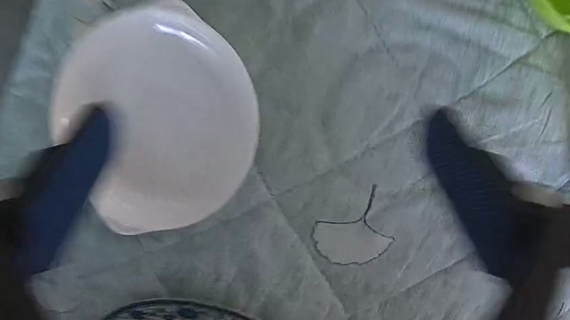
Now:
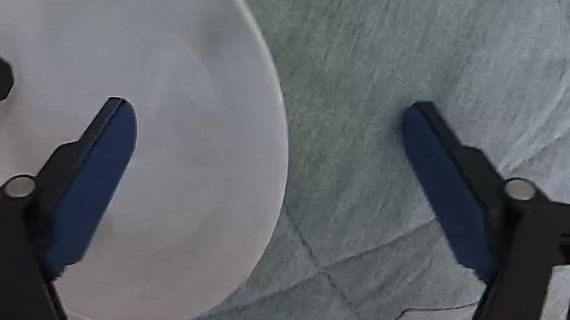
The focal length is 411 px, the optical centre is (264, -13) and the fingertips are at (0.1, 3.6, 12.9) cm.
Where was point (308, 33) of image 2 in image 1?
[268, 75]
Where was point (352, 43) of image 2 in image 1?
[290, 80]
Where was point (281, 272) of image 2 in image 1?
[251, 196]
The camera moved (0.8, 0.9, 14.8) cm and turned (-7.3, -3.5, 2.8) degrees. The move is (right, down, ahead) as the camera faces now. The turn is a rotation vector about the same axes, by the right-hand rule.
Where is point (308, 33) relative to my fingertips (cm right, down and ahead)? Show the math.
Same point in image 1: (268, 75)
Lens distortion: too large to triangulate
Estimated depth ≈ 12.8 cm
Right of the camera = (x - centre x) * depth / focal length = (308 - 264) * 12.8 / 411 = 1.4 cm
Down from the camera = (y - centre y) * depth / focal length = (33 - (-13)) * 12.8 / 411 = 1.4 cm
From the fingertips = (right, down, depth) - fingertips = (1.4, 1.4, 12.8) - (0.1, 3.6, 12.9) = (1.3, -2.2, -0.1) cm
Would the fingertips close on that exact spot? no
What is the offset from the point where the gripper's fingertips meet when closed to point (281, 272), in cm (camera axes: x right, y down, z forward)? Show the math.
Same point in image 1: (251, 196)
Lens distortion: too large to triangulate
Estimated depth ≈ 11.5 cm
Right of the camera ≈ 0.6 cm
Down from the camera ≈ 9.7 cm
From the fingertips = (right, down, depth) - fingertips = (0.6, 9.7, 11.5) - (0.1, 3.6, 12.9) = (0.5, 6.1, -1.4) cm
Would the fingertips close on that exact spot? no
